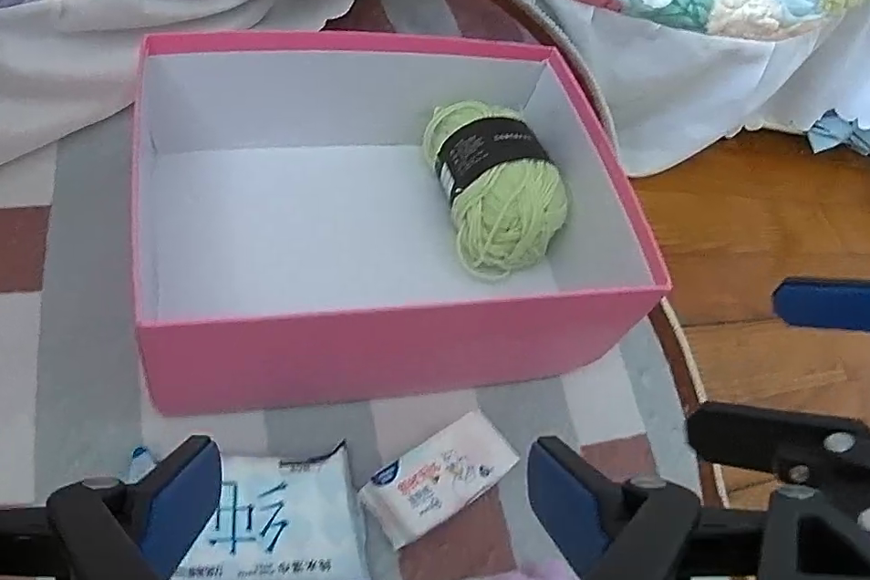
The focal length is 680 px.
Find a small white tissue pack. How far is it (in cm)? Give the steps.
Pixel: (440, 479)
Edge pixels: (417, 445), (462, 510)
Apparent size = sqrt((462 - 417)**2 + (510 - 445)**2) = 79 px
Actual size ~ 4.4 cm
Distance = focal length * actual size / apparent size = 680 * 4.4 / 79 = 37.9 cm
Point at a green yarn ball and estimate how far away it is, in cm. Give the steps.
Pixel: (494, 188)
Edge pixels: (471, 100), (527, 268)
Apparent size = sqrt((527 - 471)**2 + (268 - 100)**2) = 177 px
Actual size ~ 12.2 cm
Distance = focal length * actual size / apparent size = 680 * 12.2 / 177 = 46.9 cm
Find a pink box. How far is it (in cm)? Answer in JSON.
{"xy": [388, 338], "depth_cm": 33.4}
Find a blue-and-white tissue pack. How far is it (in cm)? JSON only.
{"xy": [269, 521], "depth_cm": 33.7}
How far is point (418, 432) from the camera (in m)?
0.400
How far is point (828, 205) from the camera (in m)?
0.631
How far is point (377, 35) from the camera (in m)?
0.417
